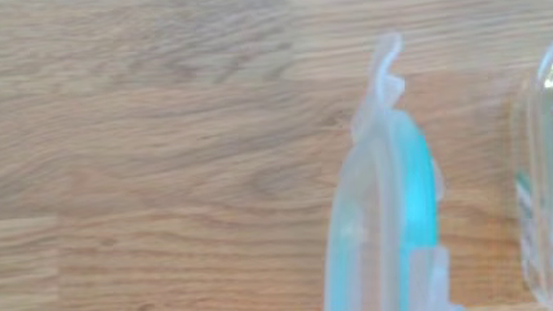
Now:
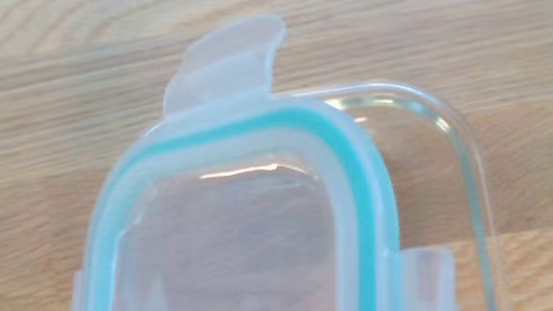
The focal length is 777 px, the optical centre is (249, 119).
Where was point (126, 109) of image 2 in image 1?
[483, 19]
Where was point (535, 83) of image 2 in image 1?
out of view
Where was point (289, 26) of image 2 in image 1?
out of view
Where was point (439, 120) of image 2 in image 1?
out of view
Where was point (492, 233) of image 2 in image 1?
out of view
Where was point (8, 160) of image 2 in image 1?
[375, 55]
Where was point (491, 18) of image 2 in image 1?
out of view
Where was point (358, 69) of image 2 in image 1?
out of view
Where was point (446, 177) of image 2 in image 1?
out of view
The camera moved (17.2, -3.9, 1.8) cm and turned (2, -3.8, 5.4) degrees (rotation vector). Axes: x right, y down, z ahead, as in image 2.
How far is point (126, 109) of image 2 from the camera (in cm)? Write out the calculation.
In image 1: (483, 19)
Lens distortion: small
With the camera's turn undone = (483, 19) rotated by (-2, 3.8, -5.4) degrees = (530, 20)
Parallax in x = 530 - 126 = 404 px
Pixels from centre = 530 - 249 = 281 px
Depth = (focal length * move right - pixels from centre * move ahead) / parallax = (777 * 17.2 - 281 * 1.8) / 404 = (13364.4 - 505.8) / 404 = 12858.6 / 404 = 31.8 cm
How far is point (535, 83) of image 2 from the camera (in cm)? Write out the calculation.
In image 1: out of view, so can't triangulate
Depth by eye ~ 32.6 cm
